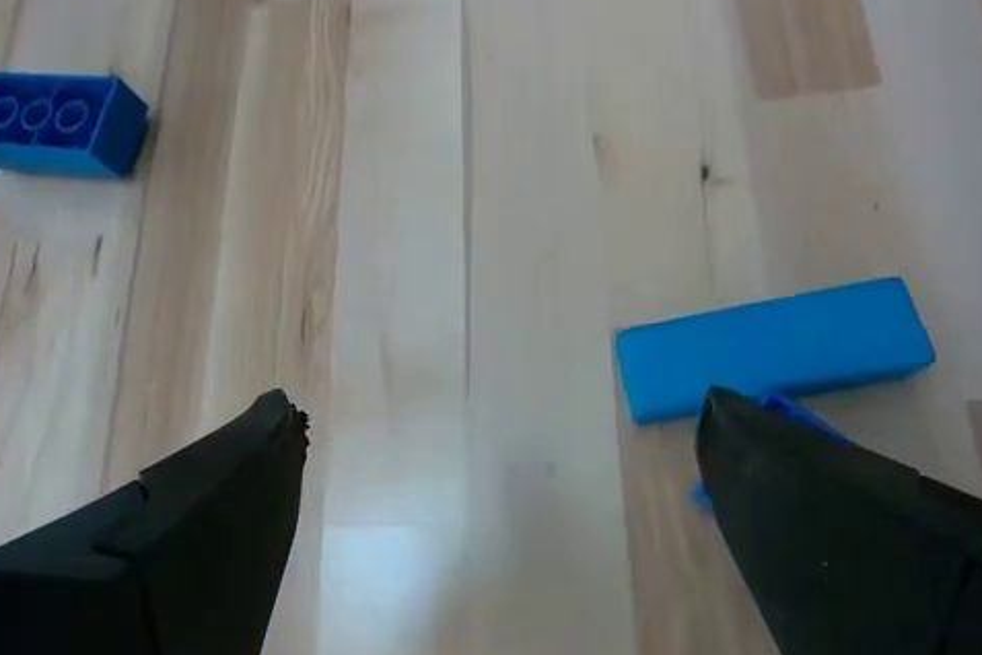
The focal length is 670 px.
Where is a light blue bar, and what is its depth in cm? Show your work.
Pixel: (777, 353)
Endpoints: (621, 379), (920, 322)
Size in pixels = √((920 − 621)² + (379 − 322)²) = 304 px
Actual size ≈ 7.7 cm
Distance from the camera = focal length × actual size / size in pixels = 670 × 7.7 / 304 = 17.0 cm
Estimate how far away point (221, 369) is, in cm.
22.0
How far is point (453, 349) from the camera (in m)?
0.207
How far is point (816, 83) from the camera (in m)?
0.213
